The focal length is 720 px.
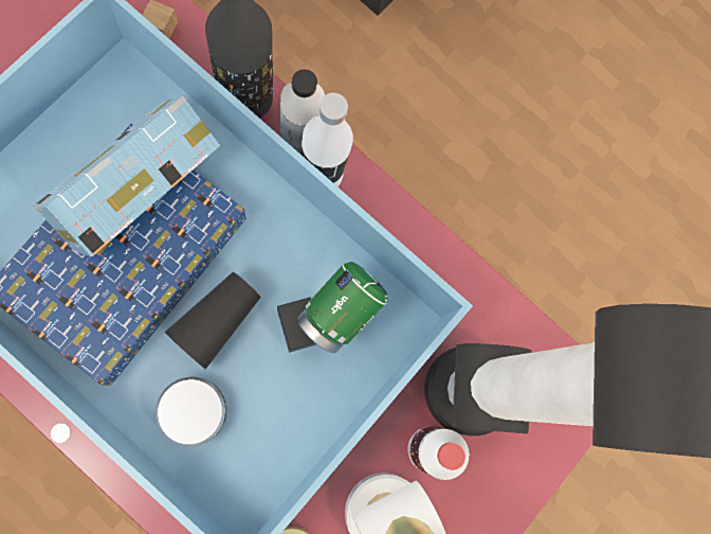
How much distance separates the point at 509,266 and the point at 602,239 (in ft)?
0.908

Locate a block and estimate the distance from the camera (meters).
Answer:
(161, 17), 0.977 meters

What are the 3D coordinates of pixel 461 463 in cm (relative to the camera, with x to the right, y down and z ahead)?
(12.1, 22.3, 82.4)

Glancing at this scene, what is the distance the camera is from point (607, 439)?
488 mm

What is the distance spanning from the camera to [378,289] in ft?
2.782

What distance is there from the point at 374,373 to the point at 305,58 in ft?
4.216

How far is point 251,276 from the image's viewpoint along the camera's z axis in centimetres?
95.8

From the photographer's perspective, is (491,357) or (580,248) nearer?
(491,357)

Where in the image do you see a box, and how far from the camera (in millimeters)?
[119,279], 885 millimeters

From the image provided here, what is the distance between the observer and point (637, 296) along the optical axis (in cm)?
198.3

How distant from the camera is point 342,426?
3.069 feet

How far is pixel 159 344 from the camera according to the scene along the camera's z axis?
0.930 meters

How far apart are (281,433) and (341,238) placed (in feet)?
0.879

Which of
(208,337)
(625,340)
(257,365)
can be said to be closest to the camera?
(625,340)

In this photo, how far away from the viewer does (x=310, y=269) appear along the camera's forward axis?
3.177 feet

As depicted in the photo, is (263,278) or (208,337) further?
(263,278)

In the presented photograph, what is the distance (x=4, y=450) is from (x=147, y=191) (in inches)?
47.08

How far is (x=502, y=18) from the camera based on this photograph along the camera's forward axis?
2093 mm

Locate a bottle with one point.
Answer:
[328,138]

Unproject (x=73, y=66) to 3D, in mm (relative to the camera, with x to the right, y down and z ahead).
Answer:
(-372, -264, 949)
